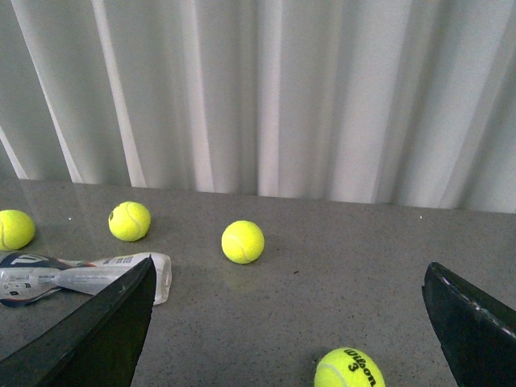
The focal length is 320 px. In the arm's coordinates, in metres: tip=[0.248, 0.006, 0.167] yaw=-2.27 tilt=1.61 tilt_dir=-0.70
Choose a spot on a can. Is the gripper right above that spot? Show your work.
Can: pixel (80, 273)
Where the gripper would land: below the image
Error right in the image: about -0.238 m
Error up in the image: about 0.231 m
Image right, in the arm's axes = (cos(yaw), sin(yaw)) = (cos(-2.27), sin(-2.27)) = (-0.644, -0.765)
Image up, in the arm's axes = (-sin(yaw), cos(yaw)) = (0.765, -0.644)
Move = error right * image right + error up * image up = -0.238 * (-0.644, -0.765) + 0.231 * (0.765, -0.644) = (0.330, 0.033) m
New position = tip + move = (0.248, 0.006) + (0.330, 0.033) = (0.578, 0.039) m
Distance to move = sqrt(0.330^2 + 0.033^2) = 0.332 m
Lined up (within 0.02 m)? 0.332 >= 0.02, so no
